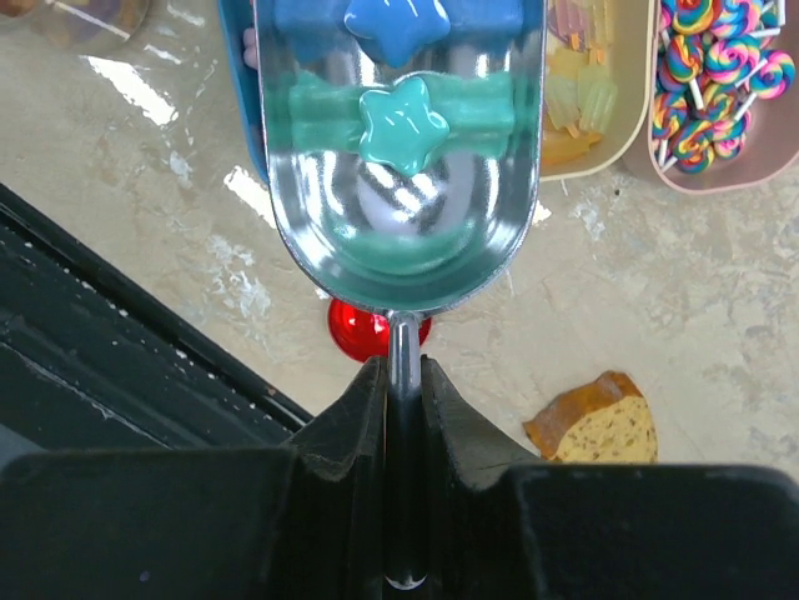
**If we cropped this photo down to only its right half, would the part of the blue tray @ (247, 86) still be in it? Answer in JSON.**
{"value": "no"}

**With y measured downward from the top of the image, whose center has the lower y number, the teal star @ (406, 130) or the blue star @ (401, 25)? Answer in JSON.**
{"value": "the blue star"}

**If you swept your gaze across the photo from one side edge to the other, which edge, left or right, should you start from to reach the blue tray @ (247, 86) as early as possible? Answer in JSON.**
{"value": "left"}

**If the photo is rotated 90 degrees clockwise, which ends up farther right: the blue star @ (401, 25) or the teal star @ (406, 130)? Answer in JSON.**
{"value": "the blue star"}

